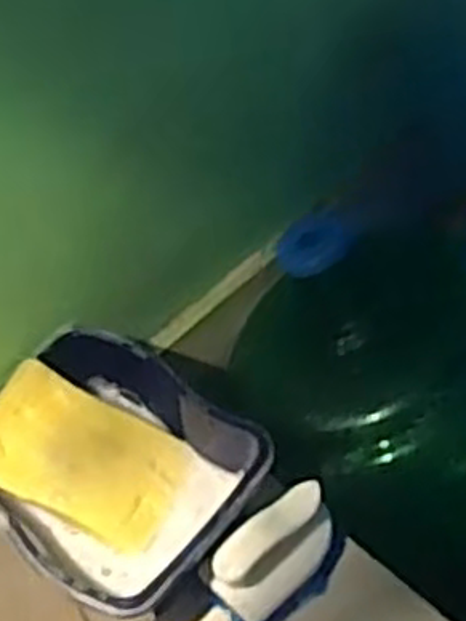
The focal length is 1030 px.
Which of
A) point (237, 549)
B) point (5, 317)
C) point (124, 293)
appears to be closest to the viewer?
point (237, 549)

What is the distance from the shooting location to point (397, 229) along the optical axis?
100.2cm

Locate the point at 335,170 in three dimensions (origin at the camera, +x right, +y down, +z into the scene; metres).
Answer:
(0.094, -0.128, 0.942)

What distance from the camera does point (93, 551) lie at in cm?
73.6

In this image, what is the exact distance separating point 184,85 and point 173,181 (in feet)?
0.258

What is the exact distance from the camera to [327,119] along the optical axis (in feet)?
3.000

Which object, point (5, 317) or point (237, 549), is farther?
point (5, 317)

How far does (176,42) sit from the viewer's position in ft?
2.542

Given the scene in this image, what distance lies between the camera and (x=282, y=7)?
839 millimetres

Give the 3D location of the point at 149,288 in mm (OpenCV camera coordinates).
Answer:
(-69, -18, 867)

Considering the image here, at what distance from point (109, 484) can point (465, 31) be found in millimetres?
543

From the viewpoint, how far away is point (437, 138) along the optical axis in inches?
39.31

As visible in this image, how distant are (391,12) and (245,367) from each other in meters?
0.340

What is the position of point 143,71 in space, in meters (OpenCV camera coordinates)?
(-0.066, -0.177, 0.768)

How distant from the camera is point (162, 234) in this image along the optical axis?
2.799 feet

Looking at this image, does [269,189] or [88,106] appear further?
[269,189]

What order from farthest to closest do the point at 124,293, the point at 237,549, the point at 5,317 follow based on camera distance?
the point at 124,293
the point at 5,317
the point at 237,549

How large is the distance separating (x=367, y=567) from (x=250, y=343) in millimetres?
262

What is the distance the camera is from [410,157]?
0.985 m

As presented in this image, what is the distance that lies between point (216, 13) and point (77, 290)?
23.9 cm

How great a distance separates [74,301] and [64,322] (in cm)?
1.8

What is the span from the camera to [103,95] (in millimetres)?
750
